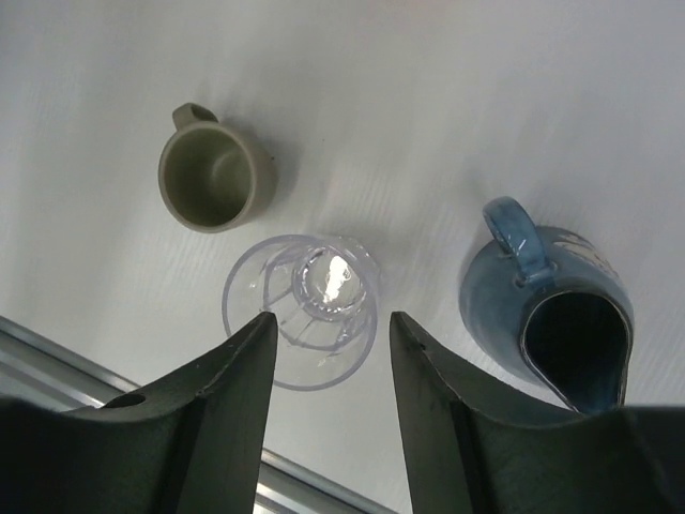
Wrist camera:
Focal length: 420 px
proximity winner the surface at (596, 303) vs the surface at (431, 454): the surface at (431, 454)
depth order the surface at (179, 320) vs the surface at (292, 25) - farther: the surface at (179, 320)
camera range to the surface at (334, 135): 0.286 m
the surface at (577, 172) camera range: 0.259 m
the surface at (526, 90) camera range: 0.258 m
